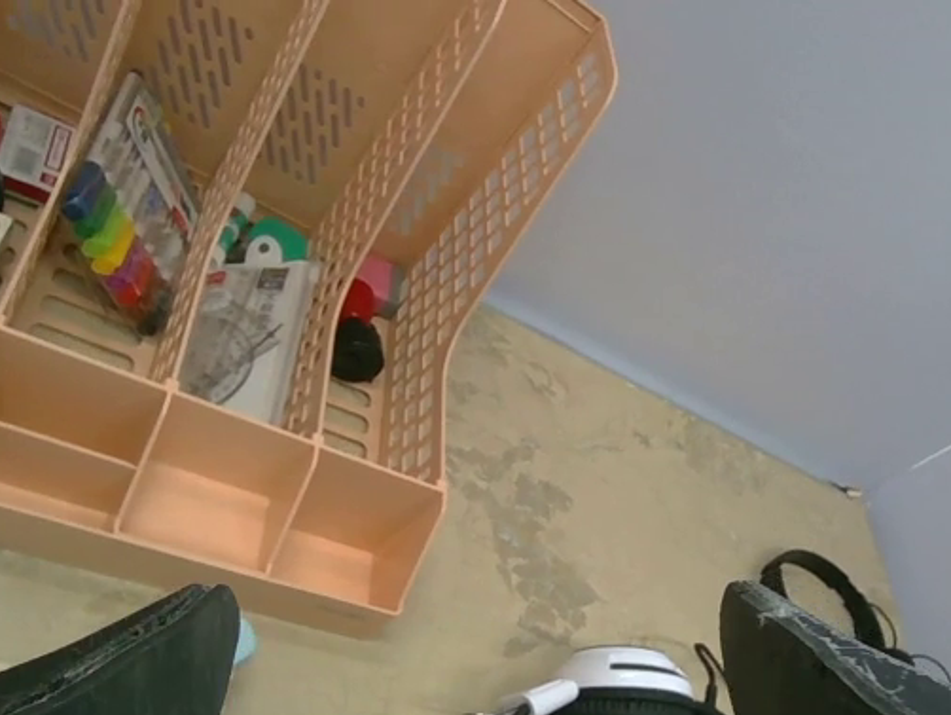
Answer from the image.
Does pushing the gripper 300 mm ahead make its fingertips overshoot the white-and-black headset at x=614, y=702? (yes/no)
yes
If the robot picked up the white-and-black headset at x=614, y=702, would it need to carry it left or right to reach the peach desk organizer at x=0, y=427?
left
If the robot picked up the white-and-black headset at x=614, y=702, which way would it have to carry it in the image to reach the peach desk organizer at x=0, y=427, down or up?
up
